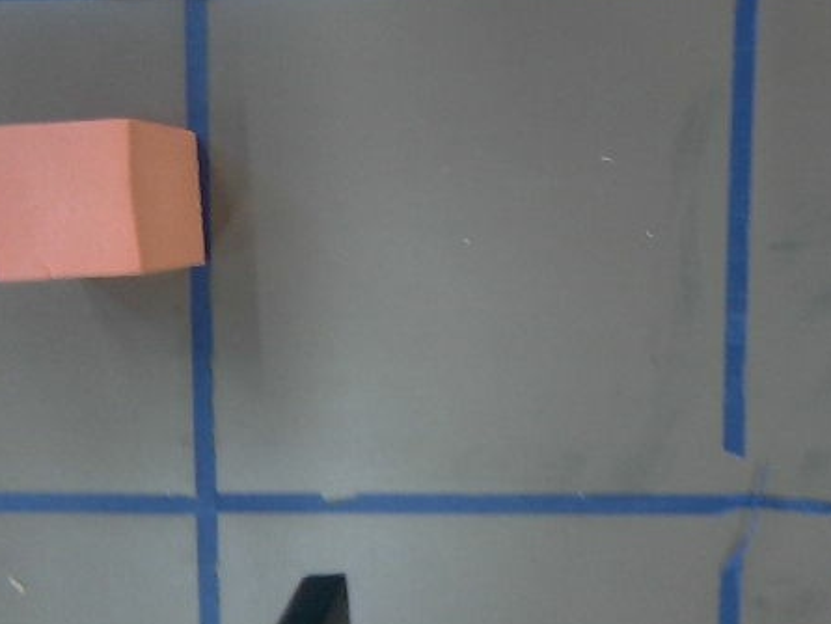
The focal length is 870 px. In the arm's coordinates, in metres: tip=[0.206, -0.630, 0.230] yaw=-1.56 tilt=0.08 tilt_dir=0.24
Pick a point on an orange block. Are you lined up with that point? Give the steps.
Orange block: at (86, 196)
Where the gripper would land: (572, 397)
Offset right in the picture ≈ -0.186 m
Offset up in the picture ≈ 0.090 m
Picture right, in the arm's axes = (cos(yaw), sin(yaw)) = (cos(-1.56), sin(-1.56)) = (0.011, -1.000)
Picture up, in the arm's axes = (-sin(yaw), cos(yaw)) = (1.000, 0.011)
Move = offset right × picture right + offset up × picture up = -0.186 × (0.011, -1.000) + 0.090 × (1.000, 0.011) = (0.088, 0.187) m
Goal = tip + move = (0.206, -0.630) + (0.088, 0.187) = (0.294, -0.443) m
Distance to move = √(0.088² + 0.187²) = 0.207 m
Lined up (within 0.02 m)? 0.207 ≥ 0.02, so no
